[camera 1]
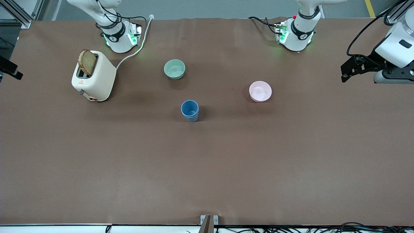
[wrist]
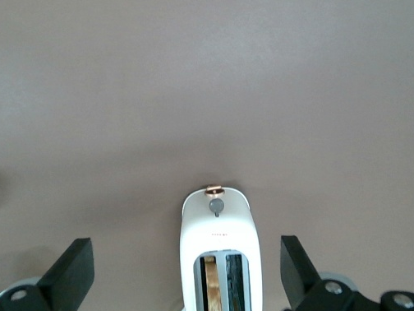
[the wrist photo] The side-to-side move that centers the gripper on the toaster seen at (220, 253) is 0.034 metres to the right.
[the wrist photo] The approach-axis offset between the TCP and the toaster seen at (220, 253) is 0.333 metres.
